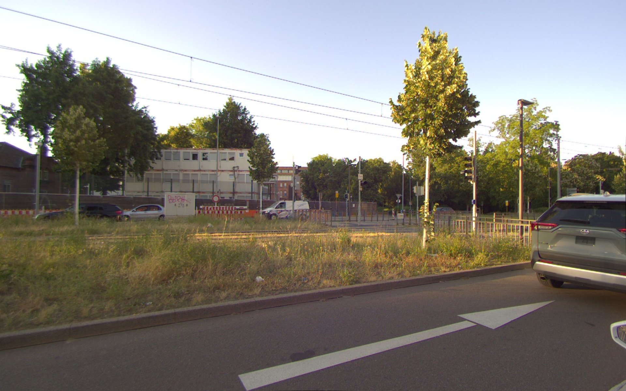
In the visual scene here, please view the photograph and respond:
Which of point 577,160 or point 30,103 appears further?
point 577,160

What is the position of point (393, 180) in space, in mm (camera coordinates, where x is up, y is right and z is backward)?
(4248, 19305, -79406)

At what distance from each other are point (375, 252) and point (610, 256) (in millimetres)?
4087

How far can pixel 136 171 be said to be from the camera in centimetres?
4260

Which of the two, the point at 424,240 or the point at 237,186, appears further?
the point at 237,186

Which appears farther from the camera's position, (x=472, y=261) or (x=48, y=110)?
(x=48, y=110)

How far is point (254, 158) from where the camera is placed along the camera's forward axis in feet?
68.0

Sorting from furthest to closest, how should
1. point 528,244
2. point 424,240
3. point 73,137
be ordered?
1. point 73,137
2. point 424,240
3. point 528,244

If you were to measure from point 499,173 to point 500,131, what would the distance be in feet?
39.9

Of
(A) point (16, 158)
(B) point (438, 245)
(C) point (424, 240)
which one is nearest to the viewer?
(B) point (438, 245)

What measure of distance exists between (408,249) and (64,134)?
16.9 metres

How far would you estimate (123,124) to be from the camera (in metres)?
33.1

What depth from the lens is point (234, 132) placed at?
51313 millimetres

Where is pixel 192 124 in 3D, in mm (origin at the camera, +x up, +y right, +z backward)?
(15152, -26479, -69376)

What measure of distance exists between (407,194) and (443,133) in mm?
73082

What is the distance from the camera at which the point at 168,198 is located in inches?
964

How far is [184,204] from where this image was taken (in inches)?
985

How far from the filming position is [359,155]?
232 ft

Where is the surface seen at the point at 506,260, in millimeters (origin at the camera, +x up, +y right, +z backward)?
(-1397, 4408, -7420)

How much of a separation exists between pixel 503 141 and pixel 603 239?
243ft

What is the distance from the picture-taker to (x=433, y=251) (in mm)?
8621

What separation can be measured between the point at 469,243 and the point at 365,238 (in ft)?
9.73

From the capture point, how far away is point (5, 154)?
47781 mm
